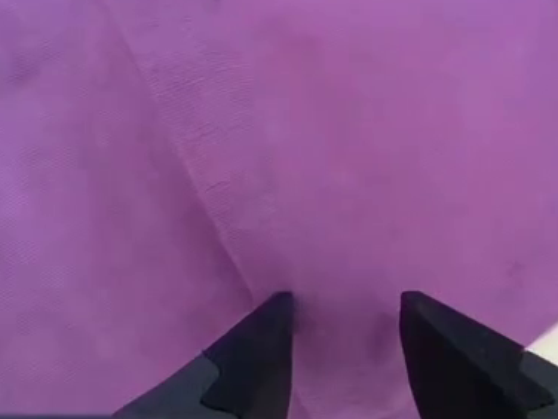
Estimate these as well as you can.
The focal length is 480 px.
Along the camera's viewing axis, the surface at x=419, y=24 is 0.126m out.
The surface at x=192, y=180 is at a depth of 0.116m.
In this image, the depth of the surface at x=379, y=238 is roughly 0.119m.
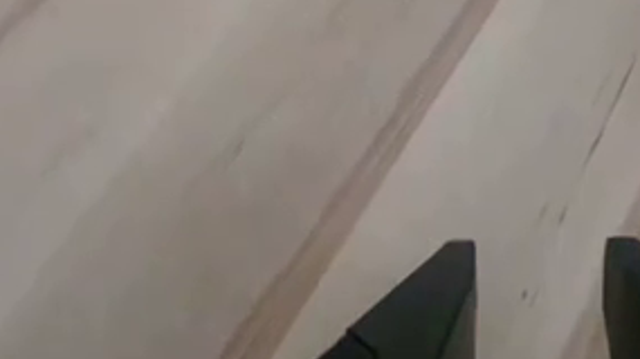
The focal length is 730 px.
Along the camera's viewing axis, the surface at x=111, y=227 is 0.150m out.
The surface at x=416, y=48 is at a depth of 0.158m.
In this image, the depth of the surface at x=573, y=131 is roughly 0.155m.
